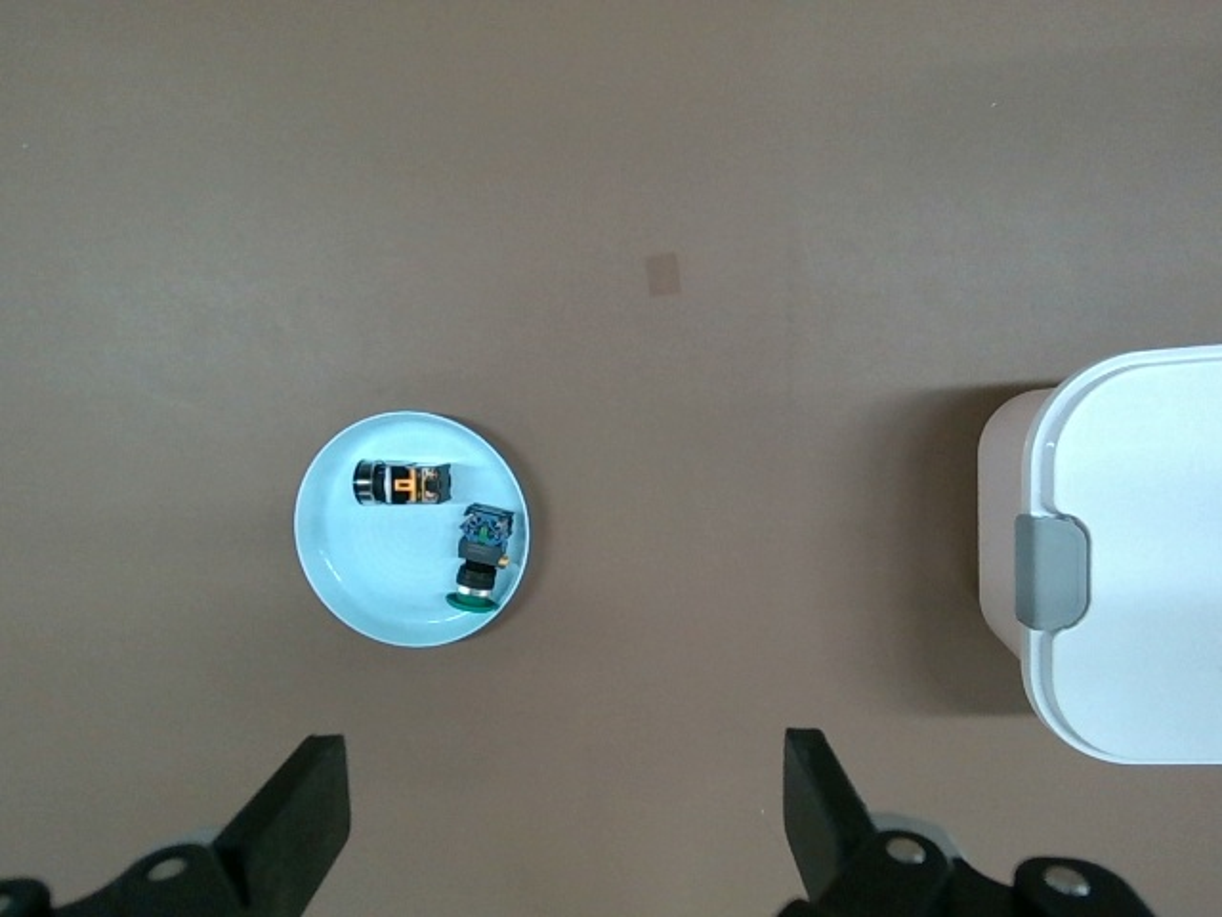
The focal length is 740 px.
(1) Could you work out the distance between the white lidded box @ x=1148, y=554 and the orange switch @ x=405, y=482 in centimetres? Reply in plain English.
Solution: Straight-line distance, the white lidded box @ x=1148, y=554 to the orange switch @ x=405, y=482: 47.4 cm.
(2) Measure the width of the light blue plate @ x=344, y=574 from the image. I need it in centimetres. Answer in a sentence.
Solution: The estimated width of the light blue plate @ x=344, y=574 is 18.4 cm.
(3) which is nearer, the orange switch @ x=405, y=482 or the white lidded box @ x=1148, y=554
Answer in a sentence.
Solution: Depth-wise, of the orange switch @ x=405, y=482 and the white lidded box @ x=1148, y=554, the nearer is the white lidded box.
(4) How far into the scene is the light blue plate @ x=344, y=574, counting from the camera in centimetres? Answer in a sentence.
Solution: The estimated depth of the light blue plate @ x=344, y=574 from the camera is 59.1 cm.
